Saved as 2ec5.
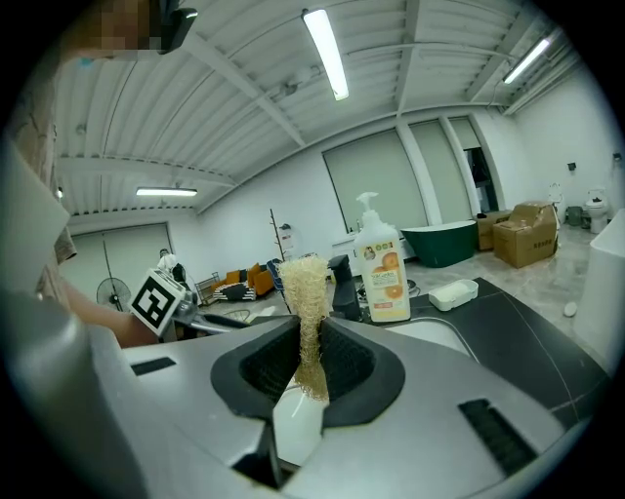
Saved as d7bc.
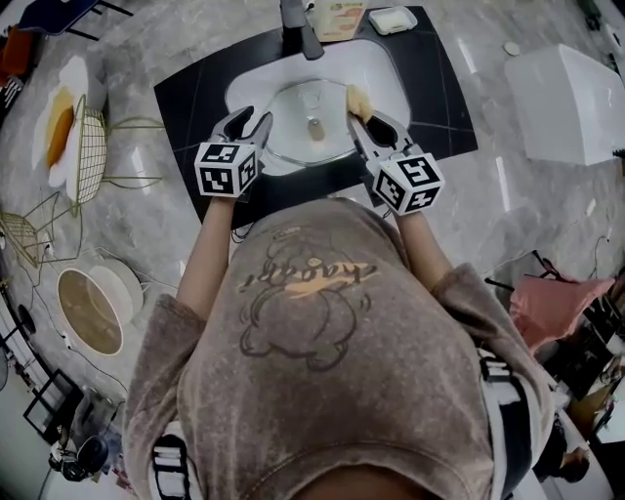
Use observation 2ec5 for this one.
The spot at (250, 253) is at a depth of 369 centimetres.
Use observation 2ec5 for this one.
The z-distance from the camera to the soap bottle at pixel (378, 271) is 30 centimetres.
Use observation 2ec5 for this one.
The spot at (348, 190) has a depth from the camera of 286 centimetres.
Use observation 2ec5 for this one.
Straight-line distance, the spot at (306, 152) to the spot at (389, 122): 189 centimetres.
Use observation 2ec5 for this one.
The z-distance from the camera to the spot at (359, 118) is 224 centimetres.
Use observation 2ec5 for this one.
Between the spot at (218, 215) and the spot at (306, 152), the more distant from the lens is the spot at (218, 215).
